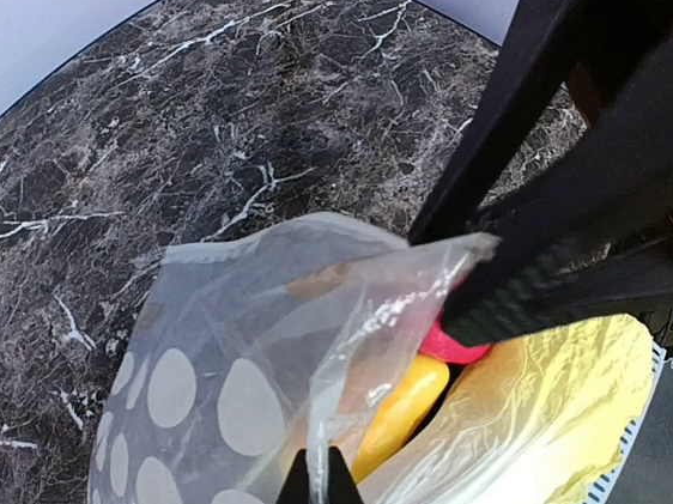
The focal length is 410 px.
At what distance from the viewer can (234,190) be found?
0.38 metres

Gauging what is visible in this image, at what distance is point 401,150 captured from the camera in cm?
42.2

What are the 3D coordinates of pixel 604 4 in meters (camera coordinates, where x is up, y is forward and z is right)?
(0.053, 0.065, 0.059)

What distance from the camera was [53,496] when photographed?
25.3cm

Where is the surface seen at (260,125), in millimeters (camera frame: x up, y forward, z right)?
(136, 420, -80)

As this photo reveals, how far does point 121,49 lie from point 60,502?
540 millimetres

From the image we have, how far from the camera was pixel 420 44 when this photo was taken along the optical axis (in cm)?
50.1

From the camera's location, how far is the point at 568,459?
0.17 m

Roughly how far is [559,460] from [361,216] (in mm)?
273

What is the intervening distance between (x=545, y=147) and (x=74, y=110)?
57.8 cm

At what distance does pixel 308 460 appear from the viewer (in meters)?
0.08

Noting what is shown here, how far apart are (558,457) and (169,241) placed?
345mm

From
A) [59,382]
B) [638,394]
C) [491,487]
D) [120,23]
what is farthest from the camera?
[120,23]

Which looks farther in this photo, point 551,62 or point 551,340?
point 551,340

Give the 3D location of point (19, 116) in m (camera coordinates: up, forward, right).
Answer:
(0.177, 0.404, -0.411)

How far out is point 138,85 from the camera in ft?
1.42

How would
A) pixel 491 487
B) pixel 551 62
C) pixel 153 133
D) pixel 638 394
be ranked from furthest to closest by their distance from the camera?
pixel 153 133 → pixel 638 394 → pixel 491 487 → pixel 551 62

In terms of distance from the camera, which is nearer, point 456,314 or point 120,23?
point 456,314

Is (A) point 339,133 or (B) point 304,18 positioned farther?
(B) point 304,18

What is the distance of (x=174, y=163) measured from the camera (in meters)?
0.39

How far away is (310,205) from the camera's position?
1.264ft

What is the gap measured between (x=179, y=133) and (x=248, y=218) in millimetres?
135

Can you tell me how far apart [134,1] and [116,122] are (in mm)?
256
